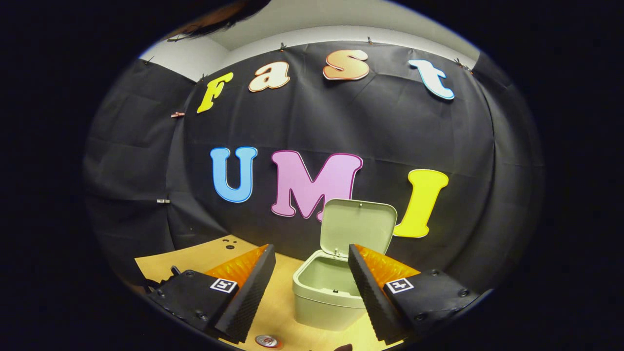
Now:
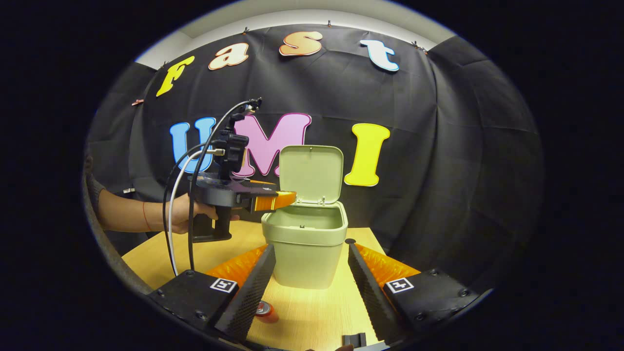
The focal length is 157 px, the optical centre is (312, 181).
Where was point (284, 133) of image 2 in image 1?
[332, 176]
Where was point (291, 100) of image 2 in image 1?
[339, 136]
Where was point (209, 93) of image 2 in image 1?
[250, 120]
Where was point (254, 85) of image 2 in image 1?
[298, 114]
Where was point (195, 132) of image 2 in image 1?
[235, 160]
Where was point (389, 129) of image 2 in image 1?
[448, 176]
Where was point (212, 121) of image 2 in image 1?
[254, 152]
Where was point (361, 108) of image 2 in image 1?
[419, 150]
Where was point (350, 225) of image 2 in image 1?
hidden
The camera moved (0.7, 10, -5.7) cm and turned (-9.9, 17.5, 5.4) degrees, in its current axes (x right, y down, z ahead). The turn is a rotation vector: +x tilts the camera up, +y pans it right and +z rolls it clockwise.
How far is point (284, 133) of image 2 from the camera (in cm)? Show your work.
Same point in image 1: (332, 176)
Lens distortion: too large to triangulate
Depth ~ 58.1 cm
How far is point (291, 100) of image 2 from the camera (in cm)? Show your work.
Same point in image 1: (339, 136)
Lens distortion: too large to triangulate
Depth ~ 53.8 cm
